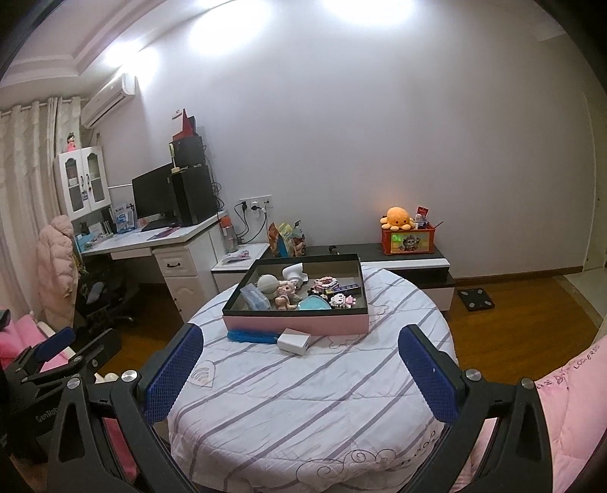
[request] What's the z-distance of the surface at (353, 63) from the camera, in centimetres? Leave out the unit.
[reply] 107.3
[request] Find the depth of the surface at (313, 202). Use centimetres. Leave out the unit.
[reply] 152.4
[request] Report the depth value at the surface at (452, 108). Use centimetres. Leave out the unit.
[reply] 105.3
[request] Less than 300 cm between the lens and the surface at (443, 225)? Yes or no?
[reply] Yes.
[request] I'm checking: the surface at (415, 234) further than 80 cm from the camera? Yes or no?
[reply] Yes.
